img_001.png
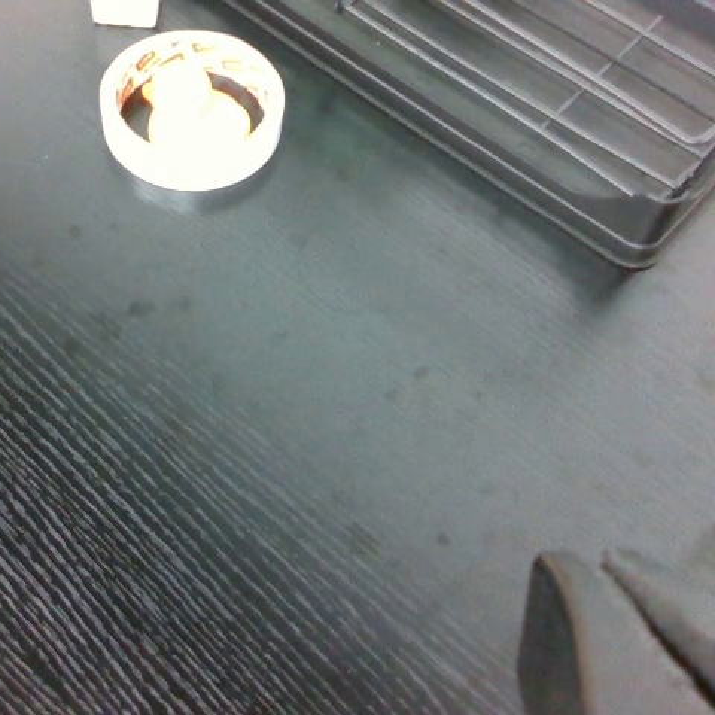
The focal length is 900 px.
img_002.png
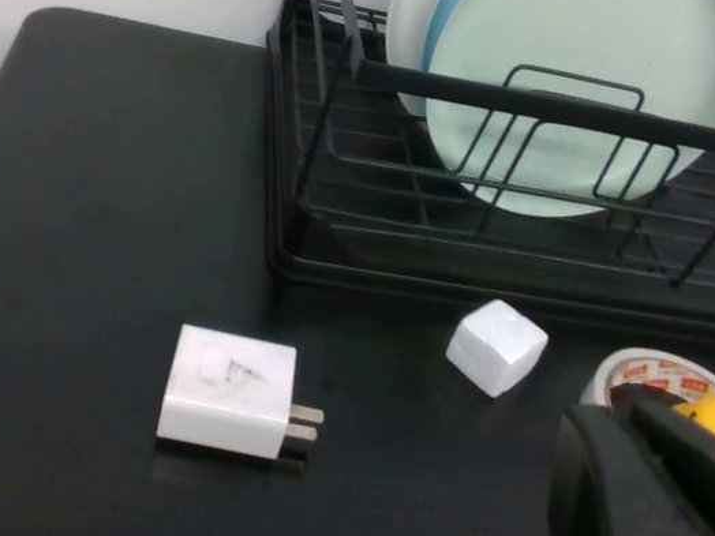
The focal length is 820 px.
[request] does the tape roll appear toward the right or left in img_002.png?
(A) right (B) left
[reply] (A) right
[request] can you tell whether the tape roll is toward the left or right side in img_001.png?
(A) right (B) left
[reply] (B) left
